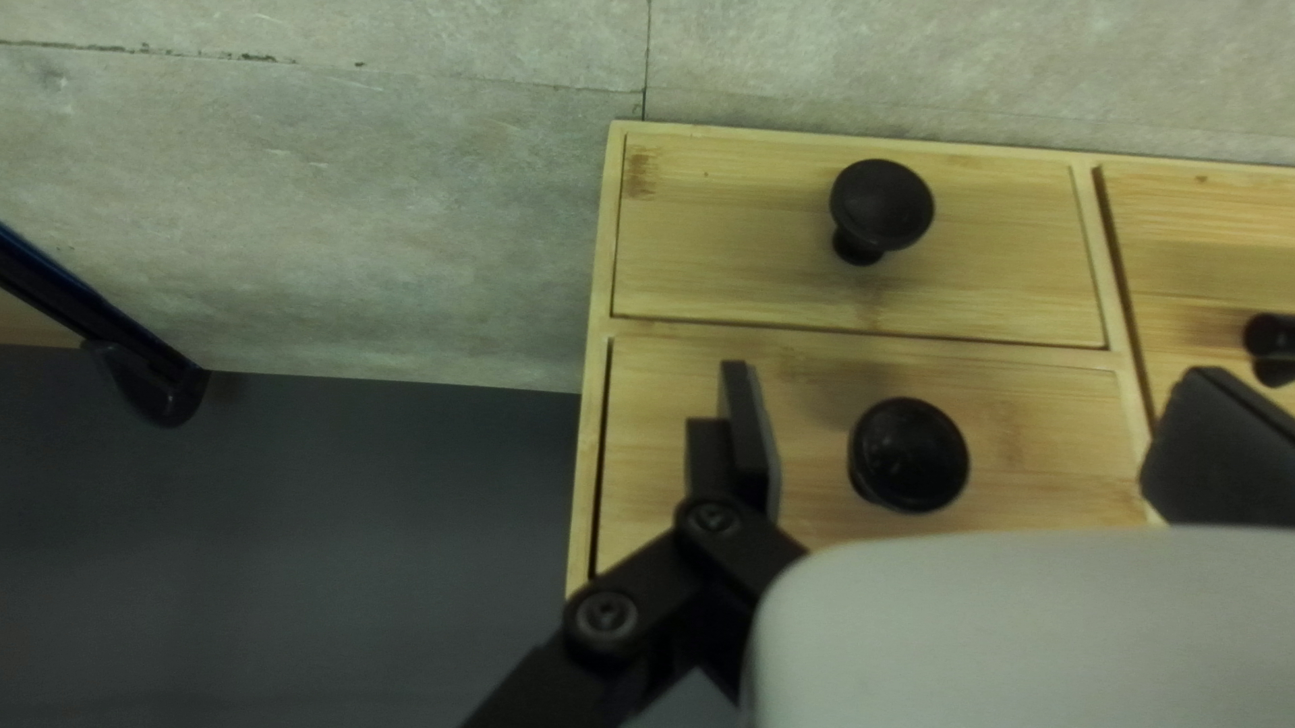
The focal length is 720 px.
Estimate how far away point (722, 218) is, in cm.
22.9
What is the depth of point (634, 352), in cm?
20.6
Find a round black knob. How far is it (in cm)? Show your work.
Position in the image: (908, 455)
Endpoints: (851, 435), (968, 476)
Size in pixels = √((968 - 851)² + (476 - 435)²) = 124 px
Real size ≈ 2.9 cm
Distance from the camera = focal length × real size / size in pixels = 720 × 2.9 / 124 = 16.8 cm
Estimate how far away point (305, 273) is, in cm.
37.6
